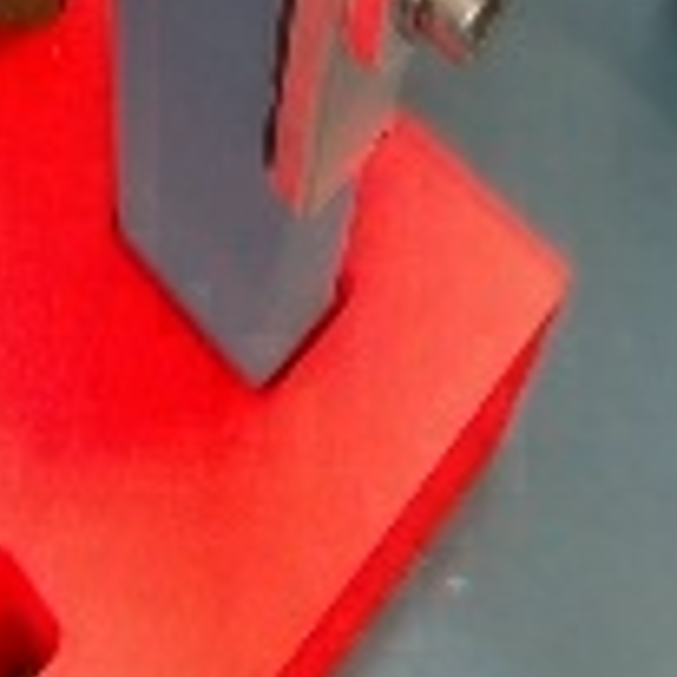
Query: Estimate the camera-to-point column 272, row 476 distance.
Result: around 0.179 metres
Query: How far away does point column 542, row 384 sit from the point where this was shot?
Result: around 0.252 metres
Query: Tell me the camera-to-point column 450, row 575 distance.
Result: around 0.231 metres
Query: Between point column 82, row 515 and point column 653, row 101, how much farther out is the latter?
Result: around 0.120 metres
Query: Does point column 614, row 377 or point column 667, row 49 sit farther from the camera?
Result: point column 667, row 49
